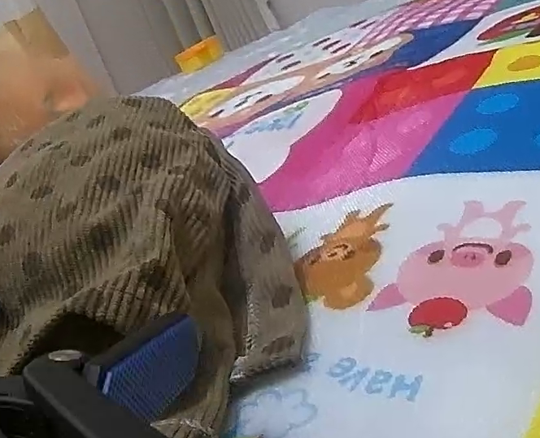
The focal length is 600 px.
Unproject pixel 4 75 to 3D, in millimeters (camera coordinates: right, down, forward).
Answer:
(-599, -299, 1229)

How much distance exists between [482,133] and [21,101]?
120.5cm

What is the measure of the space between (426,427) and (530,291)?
0.054 metres

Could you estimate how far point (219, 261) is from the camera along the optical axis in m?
0.226

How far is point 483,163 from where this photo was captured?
0.251 m

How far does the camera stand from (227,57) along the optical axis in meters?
1.483

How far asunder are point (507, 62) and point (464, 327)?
241mm

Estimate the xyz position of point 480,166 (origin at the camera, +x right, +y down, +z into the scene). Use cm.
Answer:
(9.0, -2.2, 25.0)

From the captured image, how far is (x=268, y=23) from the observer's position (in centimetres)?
243.7

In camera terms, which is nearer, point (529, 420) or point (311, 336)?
point (529, 420)

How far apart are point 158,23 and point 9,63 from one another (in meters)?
1.430

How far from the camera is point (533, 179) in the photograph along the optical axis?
8.65 inches

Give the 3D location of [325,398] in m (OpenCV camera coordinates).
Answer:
(0.014, 0.051, 0.166)

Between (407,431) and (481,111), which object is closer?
(407,431)

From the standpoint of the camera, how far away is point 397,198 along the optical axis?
0.260 metres

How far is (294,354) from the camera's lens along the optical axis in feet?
0.612

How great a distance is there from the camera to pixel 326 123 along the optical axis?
41.4 centimetres

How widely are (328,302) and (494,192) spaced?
0.079m

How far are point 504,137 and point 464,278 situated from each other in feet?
0.344

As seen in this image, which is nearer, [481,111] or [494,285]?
[494,285]

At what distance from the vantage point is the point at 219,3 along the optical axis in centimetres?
246.7

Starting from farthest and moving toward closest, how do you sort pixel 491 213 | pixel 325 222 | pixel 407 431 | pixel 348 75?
pixel 348 75, pixel 325 222, pixel 491 213, pixel 407 431

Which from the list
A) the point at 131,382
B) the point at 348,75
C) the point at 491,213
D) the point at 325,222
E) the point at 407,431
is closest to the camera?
the point at 131,382
